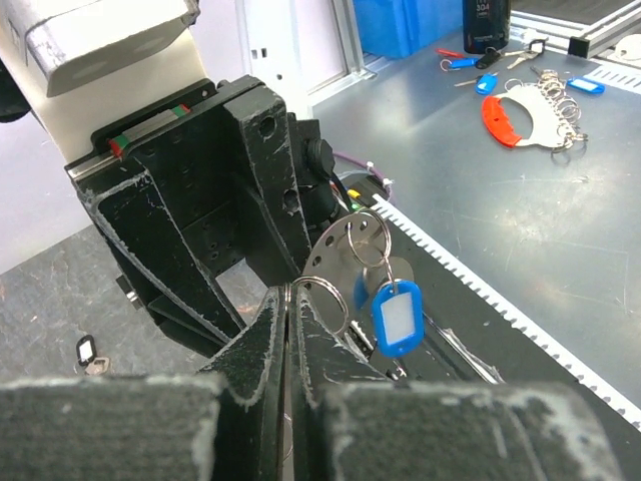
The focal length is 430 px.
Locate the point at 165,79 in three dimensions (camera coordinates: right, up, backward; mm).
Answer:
(-54, 56, -148)

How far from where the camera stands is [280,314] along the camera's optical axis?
118 millimetres

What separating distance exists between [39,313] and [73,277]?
64mm

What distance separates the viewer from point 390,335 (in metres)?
0.189

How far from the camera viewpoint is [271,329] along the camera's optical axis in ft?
0.343

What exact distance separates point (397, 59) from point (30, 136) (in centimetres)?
60.8

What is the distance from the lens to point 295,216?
0.585ft

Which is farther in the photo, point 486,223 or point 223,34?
point 223,34

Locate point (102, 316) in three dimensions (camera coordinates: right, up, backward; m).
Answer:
(-0.272, -0.095, -0.524)

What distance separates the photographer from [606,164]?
49.0 centimetres

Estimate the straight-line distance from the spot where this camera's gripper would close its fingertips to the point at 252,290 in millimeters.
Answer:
353

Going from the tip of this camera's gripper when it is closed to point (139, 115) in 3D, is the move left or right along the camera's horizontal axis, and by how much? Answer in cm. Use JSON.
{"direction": "left", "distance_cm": 5.1}

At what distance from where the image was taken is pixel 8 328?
0.552 meters

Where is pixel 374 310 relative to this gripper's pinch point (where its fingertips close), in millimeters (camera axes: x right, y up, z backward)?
(33, -9, -29)

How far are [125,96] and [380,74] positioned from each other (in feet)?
2.233

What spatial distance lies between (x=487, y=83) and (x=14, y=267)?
77.1 centimetres

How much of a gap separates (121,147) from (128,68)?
26mm

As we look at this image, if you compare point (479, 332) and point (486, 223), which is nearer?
point (479, 332)

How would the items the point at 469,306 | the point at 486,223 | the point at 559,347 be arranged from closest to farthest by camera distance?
1. the point at 559,347
2. the point at 469,306
3. the point at 486,223

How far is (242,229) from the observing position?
200mm

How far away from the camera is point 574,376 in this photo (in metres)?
0.345

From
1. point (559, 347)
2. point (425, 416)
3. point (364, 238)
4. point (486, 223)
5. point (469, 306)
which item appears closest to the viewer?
point (425, 416)

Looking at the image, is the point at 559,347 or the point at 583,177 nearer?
the point at 559,347

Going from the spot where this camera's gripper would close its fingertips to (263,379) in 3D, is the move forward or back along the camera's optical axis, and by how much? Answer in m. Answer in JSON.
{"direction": "back", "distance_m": 0.073}

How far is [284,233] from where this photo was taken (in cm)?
17.6

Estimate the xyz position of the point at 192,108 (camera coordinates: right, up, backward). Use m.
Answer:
(-0.046, 0.047, -0.152)

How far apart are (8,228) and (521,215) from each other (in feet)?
2.398
